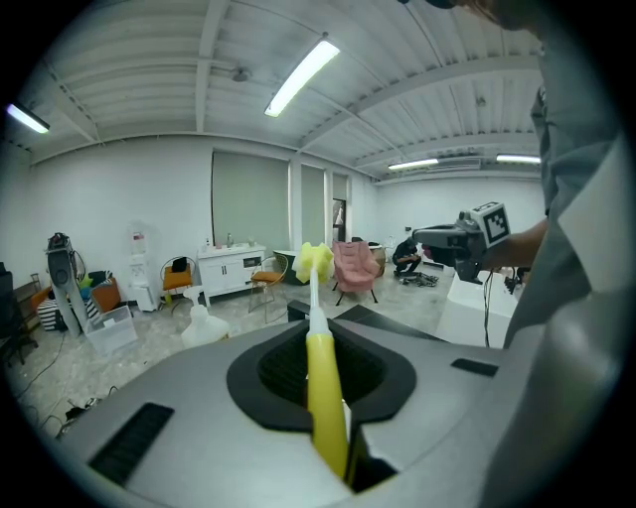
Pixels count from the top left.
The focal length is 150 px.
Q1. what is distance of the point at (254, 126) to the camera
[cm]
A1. Approx. 203.5 cm

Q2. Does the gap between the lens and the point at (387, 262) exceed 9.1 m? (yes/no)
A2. No

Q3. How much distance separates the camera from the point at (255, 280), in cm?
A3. Approx. 178.7 cm

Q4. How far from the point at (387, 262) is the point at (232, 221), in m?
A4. Approx. 4.236 m

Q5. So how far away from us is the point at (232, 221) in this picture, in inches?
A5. Approx. 97.1 in

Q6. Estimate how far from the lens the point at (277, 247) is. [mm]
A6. Approx. 3093 mm

